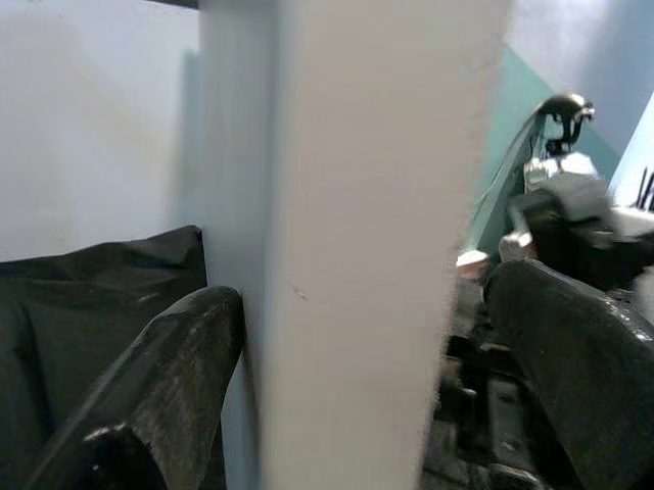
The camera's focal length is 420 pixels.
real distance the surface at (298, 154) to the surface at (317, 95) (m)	0.009
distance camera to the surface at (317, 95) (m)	0.064
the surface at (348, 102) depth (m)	0.066
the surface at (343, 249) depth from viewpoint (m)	0.073
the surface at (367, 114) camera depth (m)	0.066
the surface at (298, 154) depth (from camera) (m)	0.066
